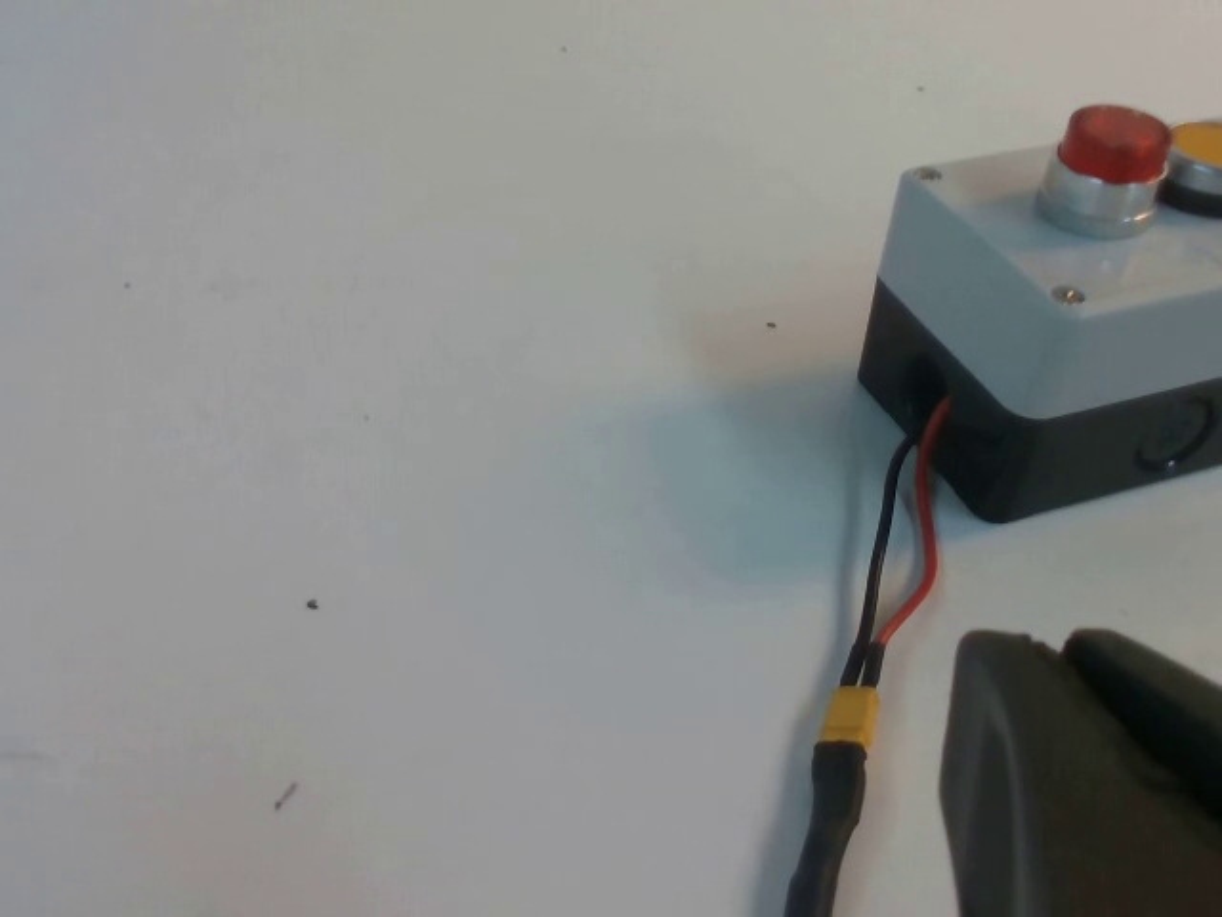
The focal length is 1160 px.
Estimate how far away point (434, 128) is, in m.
0.470
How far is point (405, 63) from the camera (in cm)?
51.8
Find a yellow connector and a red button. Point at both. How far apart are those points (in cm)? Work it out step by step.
Yellow connector: at (848, 723), depth ≈ 25.5 cm
Red button: at (1110, 149), depth ≈ 26.7 cm
Offset across the image ≈ 14.2 cm
Depth offset = 26.7 − 25.5 = 1.2 cm
Total distance = √(offset across the image² + depth offset²) = √(14.2² + 1.2²) = 14.3 cm
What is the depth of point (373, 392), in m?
0.345
